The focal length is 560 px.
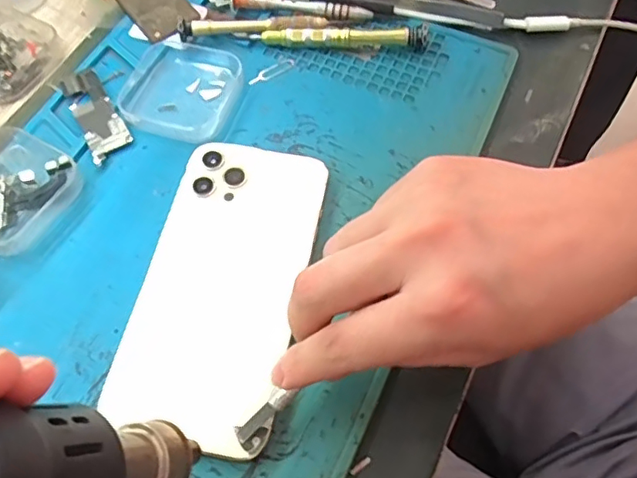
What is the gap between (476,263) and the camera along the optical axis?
0.604 feet

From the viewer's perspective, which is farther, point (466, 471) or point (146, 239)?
point (466, 471)

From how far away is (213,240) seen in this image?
0.291 meters

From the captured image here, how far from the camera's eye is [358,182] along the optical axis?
1.032 feet

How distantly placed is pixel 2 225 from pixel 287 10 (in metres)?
0.218

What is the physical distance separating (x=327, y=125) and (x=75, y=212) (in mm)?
150

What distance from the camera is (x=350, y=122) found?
0.334m

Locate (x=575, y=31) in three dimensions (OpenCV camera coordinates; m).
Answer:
(0.164, -0.133, 0.360)

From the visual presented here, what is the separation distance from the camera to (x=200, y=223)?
295 mm

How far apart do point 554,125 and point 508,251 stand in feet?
0.568

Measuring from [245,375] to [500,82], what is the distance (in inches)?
9.09

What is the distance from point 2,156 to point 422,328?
0.871 ft

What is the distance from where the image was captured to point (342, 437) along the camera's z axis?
24.9 centimetres

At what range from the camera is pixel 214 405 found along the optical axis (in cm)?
25.1

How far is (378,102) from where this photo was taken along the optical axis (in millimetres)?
343

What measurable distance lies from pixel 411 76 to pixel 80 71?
0.676 ft

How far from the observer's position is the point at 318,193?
0.989 ft

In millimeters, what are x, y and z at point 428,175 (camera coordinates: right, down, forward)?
(41, -24, 211)

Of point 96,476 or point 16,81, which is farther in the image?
point 16,81

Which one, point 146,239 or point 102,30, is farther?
point 102,30

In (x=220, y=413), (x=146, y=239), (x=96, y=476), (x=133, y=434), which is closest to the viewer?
(x=96, y=476)

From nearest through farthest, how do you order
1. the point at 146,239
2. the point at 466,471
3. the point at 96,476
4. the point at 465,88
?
the point at 96,476 < the point at 146,239 < the point at 465,88 < the point at 466,471

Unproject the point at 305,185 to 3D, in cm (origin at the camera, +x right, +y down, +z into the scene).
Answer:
(-0.7, -2.9, 30.3)
